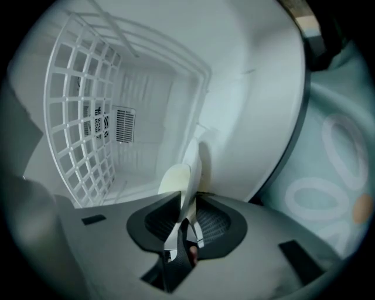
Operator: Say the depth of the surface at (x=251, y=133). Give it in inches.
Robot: around 2.5 in
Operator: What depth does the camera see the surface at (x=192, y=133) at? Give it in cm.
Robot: around 20.1 cm
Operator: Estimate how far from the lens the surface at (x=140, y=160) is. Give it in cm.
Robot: around 24.8 cm
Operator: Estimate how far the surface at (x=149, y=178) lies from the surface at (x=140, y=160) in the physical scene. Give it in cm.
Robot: around 7.3 cm
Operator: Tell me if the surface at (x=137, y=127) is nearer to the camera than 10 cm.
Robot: no
